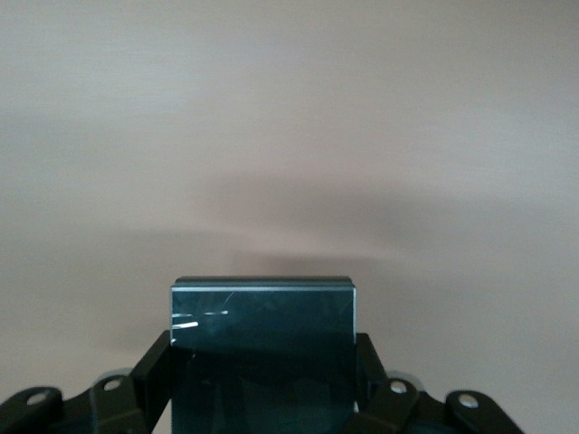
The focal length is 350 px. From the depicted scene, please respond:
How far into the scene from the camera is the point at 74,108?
0.204 m

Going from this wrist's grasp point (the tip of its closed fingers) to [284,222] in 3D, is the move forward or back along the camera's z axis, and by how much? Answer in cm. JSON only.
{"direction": "forward", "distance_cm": 5.8}

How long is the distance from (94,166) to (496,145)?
248 millimetres

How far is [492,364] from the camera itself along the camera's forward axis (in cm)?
24.9

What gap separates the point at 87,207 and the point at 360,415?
200 millimetres

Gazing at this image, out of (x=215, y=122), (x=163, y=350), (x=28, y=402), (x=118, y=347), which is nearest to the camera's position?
(x=28, y=402)

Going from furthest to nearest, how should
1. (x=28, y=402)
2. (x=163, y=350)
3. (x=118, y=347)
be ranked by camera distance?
(x=118, y=347), (x=163, y=350), (x=28, y=402)

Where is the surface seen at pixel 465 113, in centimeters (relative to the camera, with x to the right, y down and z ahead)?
(10.6, -6.4, 21.2)

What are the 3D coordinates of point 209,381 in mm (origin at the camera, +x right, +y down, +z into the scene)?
(-32, 64, 136)

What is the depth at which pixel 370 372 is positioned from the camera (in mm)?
119

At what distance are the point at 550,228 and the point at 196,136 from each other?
0.235 meters

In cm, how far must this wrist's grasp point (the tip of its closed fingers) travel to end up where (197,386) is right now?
3.9

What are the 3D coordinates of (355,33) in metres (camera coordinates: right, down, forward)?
(0.037, -0.107, 0.201)

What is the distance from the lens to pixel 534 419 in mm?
260

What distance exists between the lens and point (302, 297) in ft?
0.451

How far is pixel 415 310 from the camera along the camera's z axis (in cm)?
23.8

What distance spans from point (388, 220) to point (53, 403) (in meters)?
0.187

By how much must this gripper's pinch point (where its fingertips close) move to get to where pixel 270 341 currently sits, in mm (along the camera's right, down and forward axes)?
(3, -12, -27)

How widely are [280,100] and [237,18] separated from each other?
2.01 inches

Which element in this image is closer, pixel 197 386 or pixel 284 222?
pixel 197 386

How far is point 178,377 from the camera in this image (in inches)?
5.36

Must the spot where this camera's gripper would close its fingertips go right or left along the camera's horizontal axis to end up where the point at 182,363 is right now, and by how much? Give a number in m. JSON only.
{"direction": "left", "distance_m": 0.032}

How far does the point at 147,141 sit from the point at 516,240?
24.4 cm

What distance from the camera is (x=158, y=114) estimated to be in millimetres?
206

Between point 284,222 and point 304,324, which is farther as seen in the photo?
point 284,222

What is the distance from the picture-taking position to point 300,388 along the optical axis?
13.6 cm

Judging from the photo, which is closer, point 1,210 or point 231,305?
point 231,305
